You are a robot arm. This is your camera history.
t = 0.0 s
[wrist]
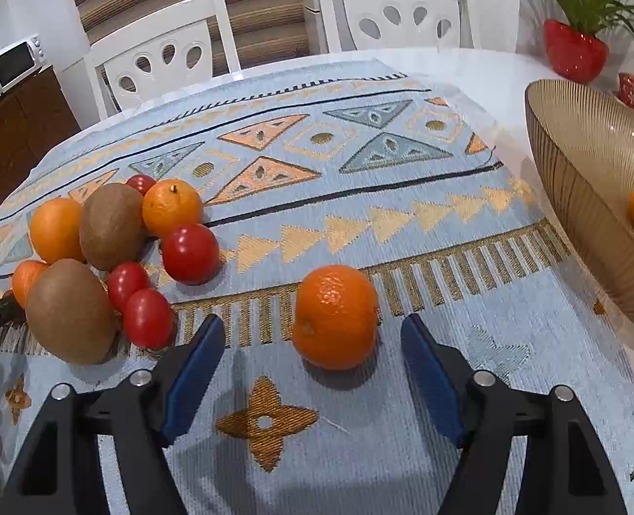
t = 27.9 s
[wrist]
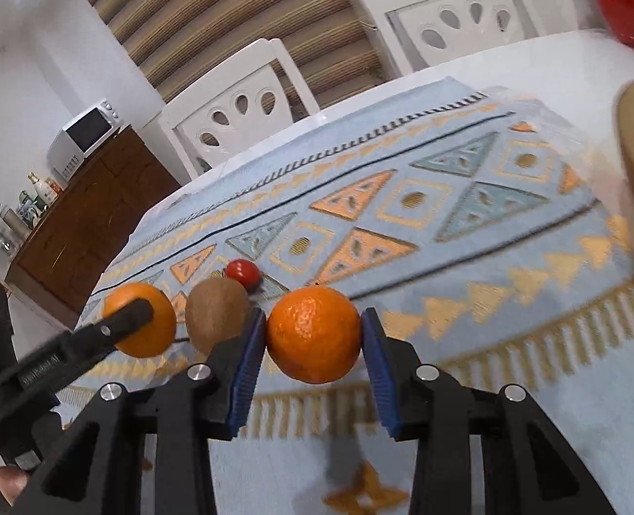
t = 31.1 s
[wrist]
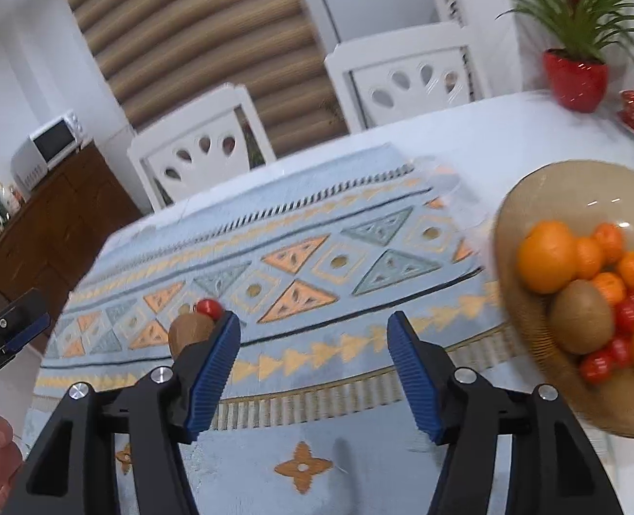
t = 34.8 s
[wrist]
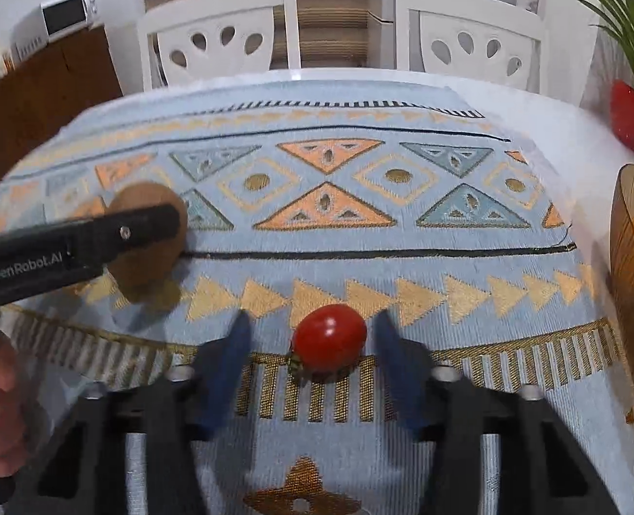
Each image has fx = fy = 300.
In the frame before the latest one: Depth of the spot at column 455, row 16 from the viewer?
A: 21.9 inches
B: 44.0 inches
A: 21.9 inches
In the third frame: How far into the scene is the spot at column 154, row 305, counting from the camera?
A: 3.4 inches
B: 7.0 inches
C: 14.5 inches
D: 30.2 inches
C: 14.5 inches
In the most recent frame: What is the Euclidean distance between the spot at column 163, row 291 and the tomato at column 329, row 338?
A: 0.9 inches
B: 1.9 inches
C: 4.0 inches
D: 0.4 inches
C: 4.0 inches
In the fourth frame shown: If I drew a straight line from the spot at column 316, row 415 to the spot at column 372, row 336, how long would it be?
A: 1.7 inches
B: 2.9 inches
A: 1.7 inches
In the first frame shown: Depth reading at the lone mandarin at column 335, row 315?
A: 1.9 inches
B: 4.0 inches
B: 4.0 inches
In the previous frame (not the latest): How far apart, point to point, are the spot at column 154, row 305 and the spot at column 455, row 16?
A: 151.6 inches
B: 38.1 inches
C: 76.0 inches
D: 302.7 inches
B: 38.1 inches
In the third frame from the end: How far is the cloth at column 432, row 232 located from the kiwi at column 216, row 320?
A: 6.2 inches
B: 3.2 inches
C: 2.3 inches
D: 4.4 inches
A: 6.2 inches
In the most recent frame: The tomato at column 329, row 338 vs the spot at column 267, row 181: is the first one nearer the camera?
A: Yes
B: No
A: Yes
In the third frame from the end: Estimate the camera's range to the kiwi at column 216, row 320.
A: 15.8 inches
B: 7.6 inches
B: 7.6 inches
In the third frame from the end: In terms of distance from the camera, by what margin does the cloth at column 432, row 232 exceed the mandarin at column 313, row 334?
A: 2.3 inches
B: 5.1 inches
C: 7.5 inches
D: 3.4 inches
D: 3.4 inches
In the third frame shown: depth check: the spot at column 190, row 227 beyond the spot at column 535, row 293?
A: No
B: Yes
B: Yes
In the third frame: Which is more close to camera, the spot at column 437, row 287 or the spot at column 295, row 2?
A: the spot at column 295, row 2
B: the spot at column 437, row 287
B: the spot at column 437, row 287
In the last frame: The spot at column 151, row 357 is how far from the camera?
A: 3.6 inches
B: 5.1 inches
B: 5.1 inches
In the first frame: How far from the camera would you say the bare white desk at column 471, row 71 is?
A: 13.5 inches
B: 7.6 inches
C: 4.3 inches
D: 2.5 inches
A: 13.5 inches
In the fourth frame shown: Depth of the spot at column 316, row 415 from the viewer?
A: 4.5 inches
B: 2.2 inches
A: 4.5 inches
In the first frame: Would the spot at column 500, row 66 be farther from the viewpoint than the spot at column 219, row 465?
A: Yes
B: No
A: Yes
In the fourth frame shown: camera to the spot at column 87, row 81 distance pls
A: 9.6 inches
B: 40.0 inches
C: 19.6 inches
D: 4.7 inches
B: 40.0 inches
